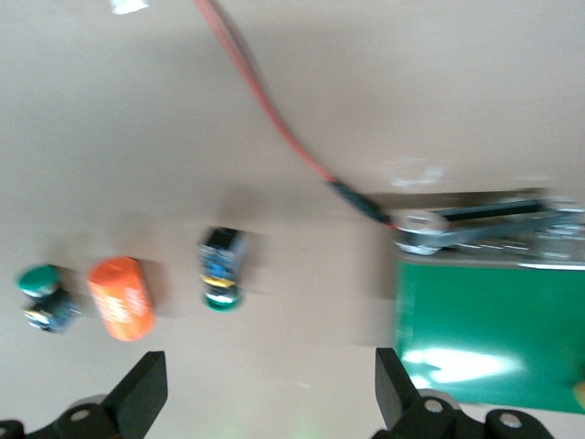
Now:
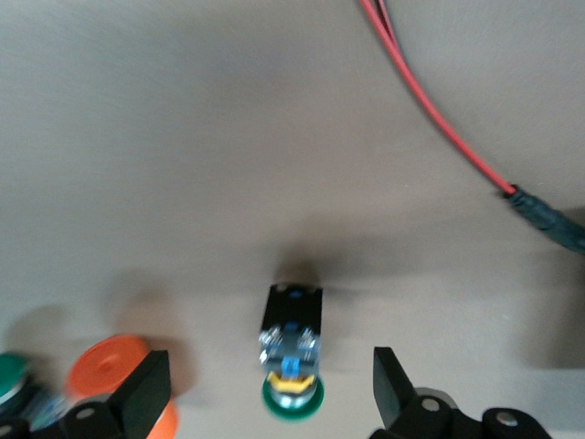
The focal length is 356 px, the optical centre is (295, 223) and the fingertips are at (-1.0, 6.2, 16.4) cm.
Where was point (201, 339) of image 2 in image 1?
[171, 262]
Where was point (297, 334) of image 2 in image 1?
[221, 250]
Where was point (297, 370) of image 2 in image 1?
[221, 274]
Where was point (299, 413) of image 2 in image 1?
[225, 307]
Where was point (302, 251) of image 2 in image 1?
[229, 205]
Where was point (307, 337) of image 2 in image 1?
[228, 254]
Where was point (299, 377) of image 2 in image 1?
[223, 279]
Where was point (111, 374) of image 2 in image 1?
[115, 275]
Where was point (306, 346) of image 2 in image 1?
[227, 259]
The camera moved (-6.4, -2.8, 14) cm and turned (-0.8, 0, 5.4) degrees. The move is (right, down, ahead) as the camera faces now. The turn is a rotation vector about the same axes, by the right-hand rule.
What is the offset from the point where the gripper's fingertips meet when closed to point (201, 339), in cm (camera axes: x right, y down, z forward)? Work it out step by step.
Match in image 1: (171, 262)
Lens distortion: small
Without the rotation = (171, 262) rotated by (0.8, 0, -5.4) degrees = (175, 268)
Disparity in y = 268 - 339 = -71 px
Pixels from centre = 268 - 223 = 45 px
Depth = (focal length * move down - pixels from centre * move ahead) / disparity = (356 * (-2.8) - 45 * 14) / (-71) = (-996.8 - 630) / (-71) = -1626.8 / (-71) = 22.9 cm
Right of the camera = (x - centre x) * depth / focal length = (201 - 295) * 22.9 / 356 = -6.0 cm
Down from the camera = (y - centre y) * depth / focal length = (339 - 223) * 22.9 / 356 = 7.5 cm
Offset = (right, down, depth) - fingertips = (-6.0, 7.5, 22.9) - (-1.0, 6.2, 16.4) = (-5.0, 1.3, 6.5) cm
Would closing now pinch that exact spot? no
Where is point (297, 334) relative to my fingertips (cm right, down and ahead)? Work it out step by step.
Match in image 1: (221, 250)
Lens distortion: small
Without the rotation = (221, 250) rotated by (0.8, 0, -5.4) degrees = (224, 252)
Disparity in y = 252 - 334 = -82 px
Pixels from centre = 252 - 223 = 29 px
Depth = (focal length * move down - pixels from centre * move ahead) / disparity = (356 * (-2.8) - 29 * 14) / (-82) = (-996.8 - 406) / (-82) = -1402.8 / (-82) = 17.1 cm
Right of the camera = (x - centre x) * depth / focal length = (297 - 295) * 17.1 / 356 = 0.1 cm
Down from the camera = (y - centre y) * depth / focal length = (334 - 223) * 17.1 / 356 = 5.3 cm
Offset = (right, down, depth) - fingertips = (0.1, 5.3, 17.1) - (-1.0, 6.2, 16.4) = (1.1, -0.9, 0.7) cm
Would closing now pinch that exact spot? maybe
